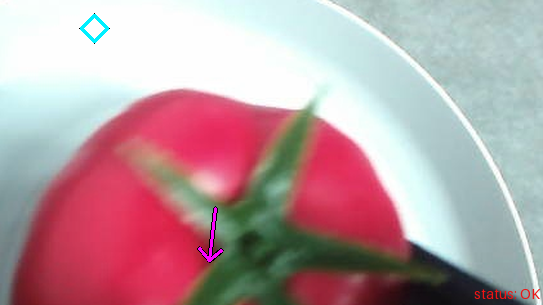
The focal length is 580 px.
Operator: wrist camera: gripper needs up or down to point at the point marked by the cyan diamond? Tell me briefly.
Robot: The answer is up.
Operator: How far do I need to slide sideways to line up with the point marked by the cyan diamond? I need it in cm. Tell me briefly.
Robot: Best guess: 3.1 centimetres to the left.
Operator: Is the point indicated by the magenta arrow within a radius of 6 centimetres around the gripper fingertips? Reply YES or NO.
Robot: YES
